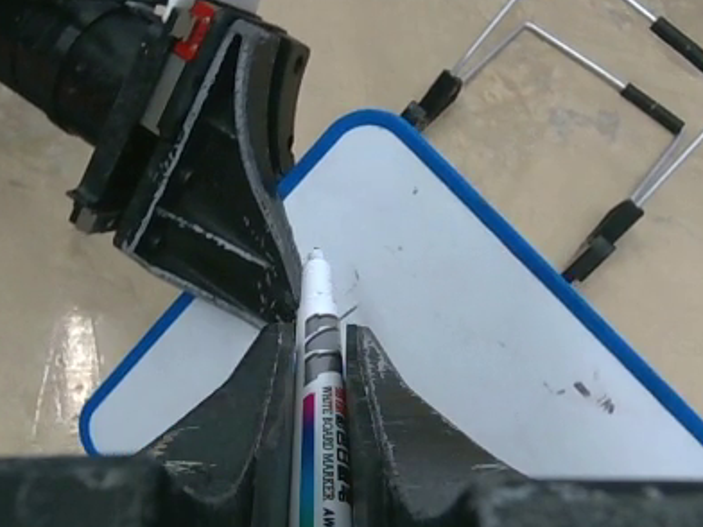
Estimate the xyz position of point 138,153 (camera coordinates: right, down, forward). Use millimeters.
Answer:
(-78, -40, 256)

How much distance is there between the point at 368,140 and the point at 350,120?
0.010 m

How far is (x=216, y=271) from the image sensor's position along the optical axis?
26.5cm

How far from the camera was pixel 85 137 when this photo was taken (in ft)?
0.879

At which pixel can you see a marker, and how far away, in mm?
(323, 443), 119 mm

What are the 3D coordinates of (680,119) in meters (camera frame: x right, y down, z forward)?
(0.251, -0.110, 0.542)

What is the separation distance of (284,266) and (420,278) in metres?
0.052

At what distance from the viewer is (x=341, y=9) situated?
0.552 meters

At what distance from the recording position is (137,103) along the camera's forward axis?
0.799 feet

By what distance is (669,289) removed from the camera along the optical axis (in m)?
0.483

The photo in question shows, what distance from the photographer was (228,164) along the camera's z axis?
0.253 meters

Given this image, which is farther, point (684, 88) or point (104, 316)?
point (684, 88)

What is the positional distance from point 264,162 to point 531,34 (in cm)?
37.8

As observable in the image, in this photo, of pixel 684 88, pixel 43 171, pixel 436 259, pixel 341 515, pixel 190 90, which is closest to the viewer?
pixel 341 515

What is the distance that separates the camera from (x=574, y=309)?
25.5 cm

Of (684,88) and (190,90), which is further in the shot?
(684,88)

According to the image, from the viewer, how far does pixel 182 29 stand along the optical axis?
23.9cm

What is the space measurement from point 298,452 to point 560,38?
52.5 cm
